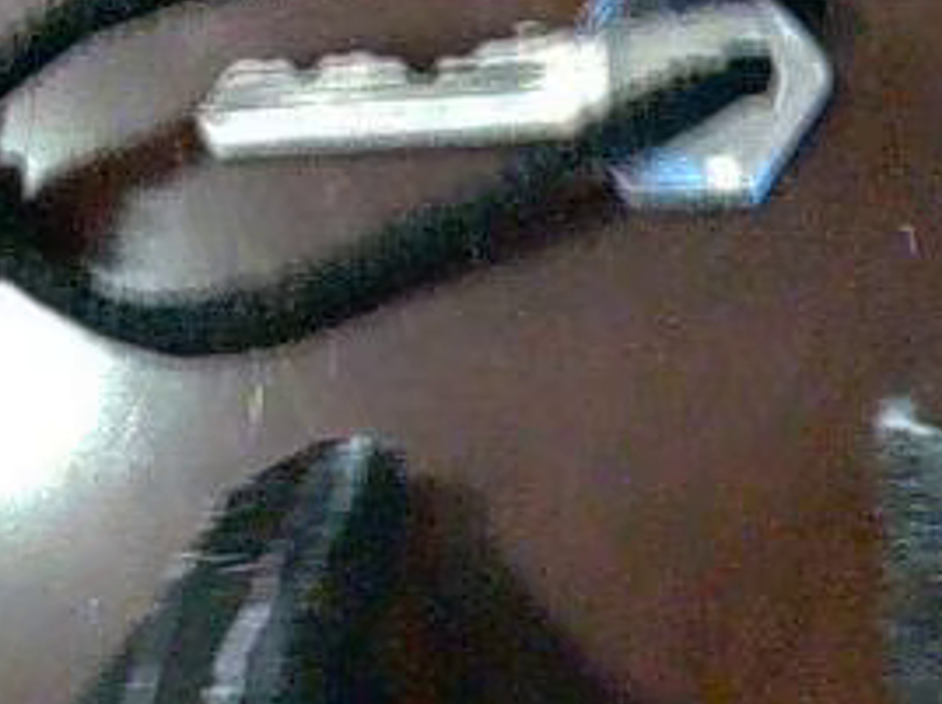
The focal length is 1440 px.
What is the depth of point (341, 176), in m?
0.138
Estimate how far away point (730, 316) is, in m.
0.128
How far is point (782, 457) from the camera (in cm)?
12.3
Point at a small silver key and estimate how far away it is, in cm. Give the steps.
Location: (667, 8)
Edges: (218, 78), (831, 78)
Size in pixels = 831 - 218 = 613 px
Physical size ≈ 5.9 cm
Distance from the camera = focal length * physical size / size in pixels = 1440 * 5.9 / 613 = 13.9 cm
